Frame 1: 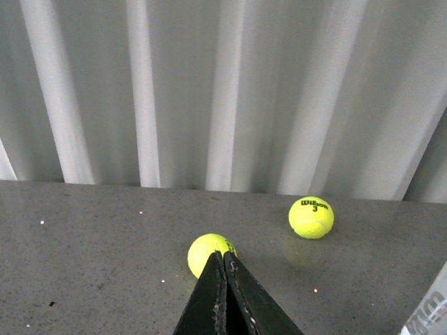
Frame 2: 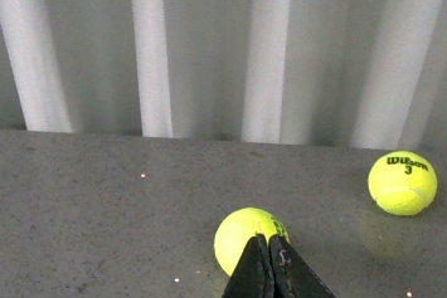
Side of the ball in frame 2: right.
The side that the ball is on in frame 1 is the right.
